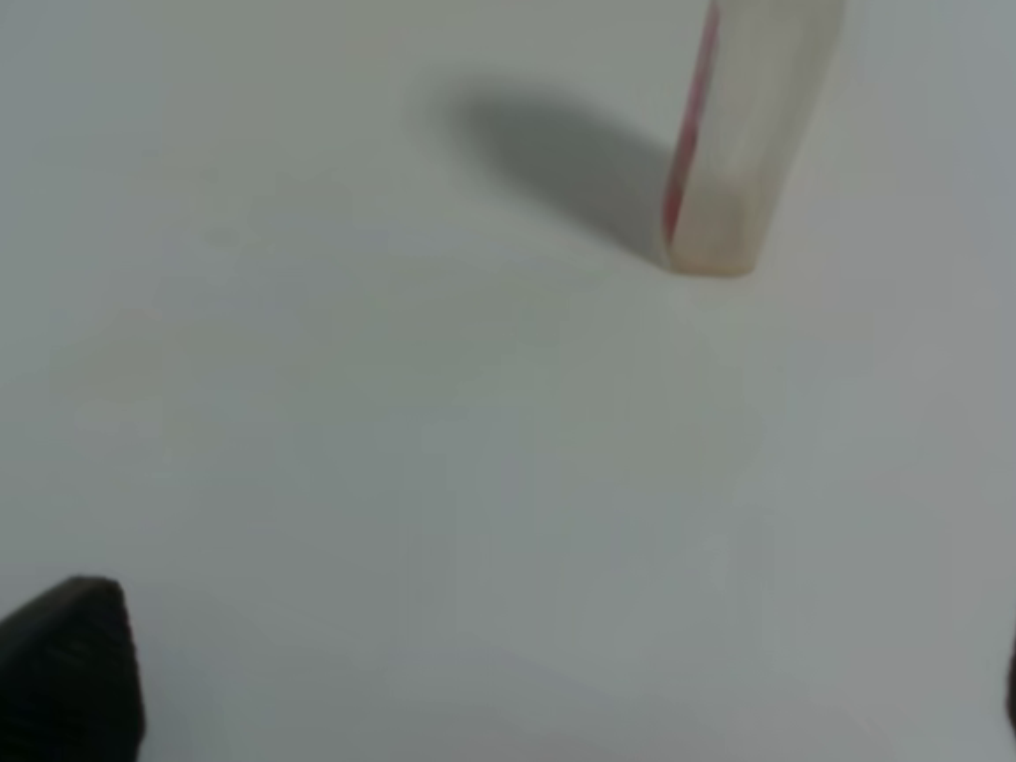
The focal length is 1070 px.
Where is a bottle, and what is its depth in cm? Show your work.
Location: (773, 22)
Opposite edges: (688, 104), (802, 130)
Span in the image = √((802 − 688)² + (130 − 104)²) = 117 px
Physical span ≈ 4.0 cm
Distance from the camera = focal length × physical span / span in the image = 1070 × 4.0 / 117 = 36.6 cm
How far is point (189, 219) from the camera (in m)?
0.445
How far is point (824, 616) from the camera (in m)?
0.348
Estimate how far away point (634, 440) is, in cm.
38.8
